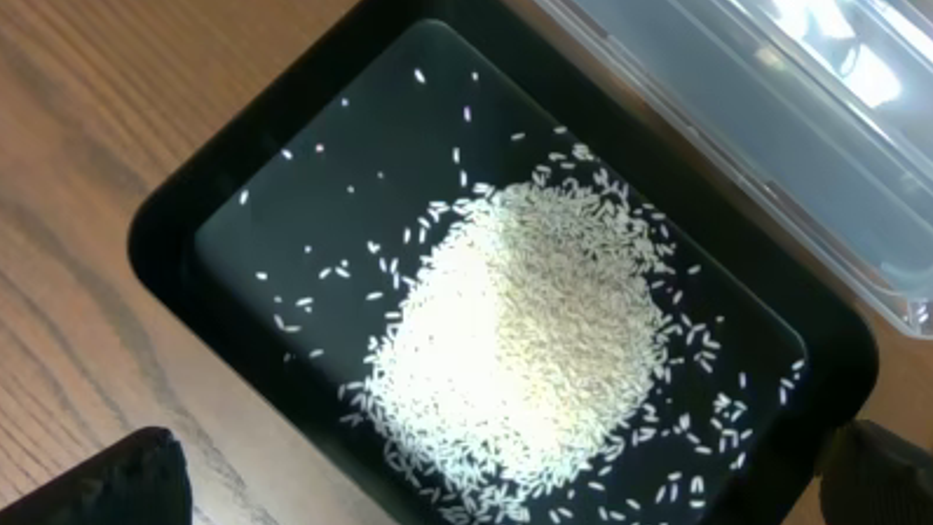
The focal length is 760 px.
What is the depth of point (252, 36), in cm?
36.0
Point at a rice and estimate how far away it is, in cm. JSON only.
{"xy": [530, 324], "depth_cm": 34.1}
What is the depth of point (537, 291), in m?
0.345
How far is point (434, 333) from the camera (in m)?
0.335
